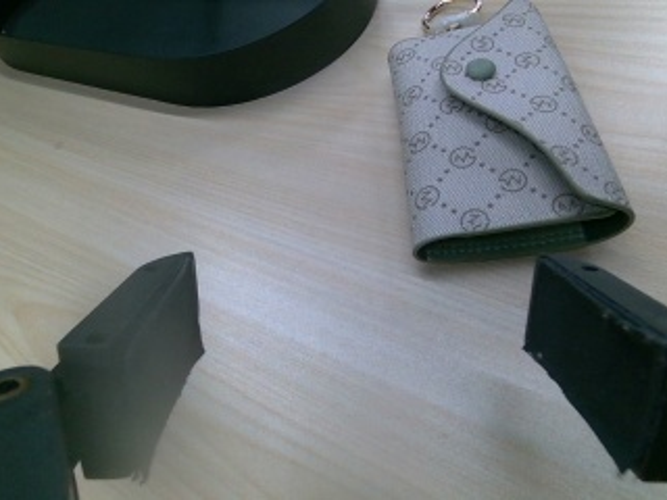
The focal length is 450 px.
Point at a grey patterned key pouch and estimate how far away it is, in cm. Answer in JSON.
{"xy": [515, 190], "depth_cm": 14.1}
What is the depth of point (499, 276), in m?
0.149
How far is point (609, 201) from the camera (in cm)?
12.8
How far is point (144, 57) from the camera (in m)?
0.215
